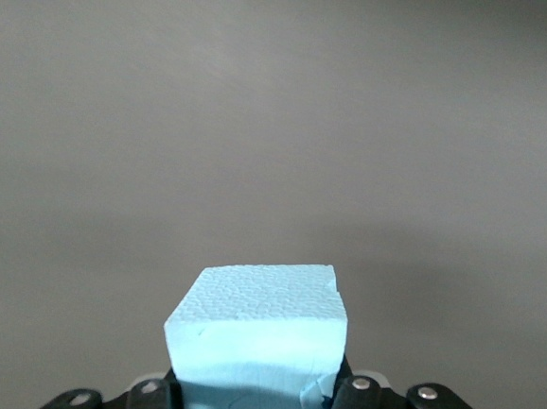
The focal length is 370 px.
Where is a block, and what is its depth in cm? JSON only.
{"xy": [255, 332], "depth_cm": 13.7}
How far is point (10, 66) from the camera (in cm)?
42.5
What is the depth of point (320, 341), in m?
0.133
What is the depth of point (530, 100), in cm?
38.7
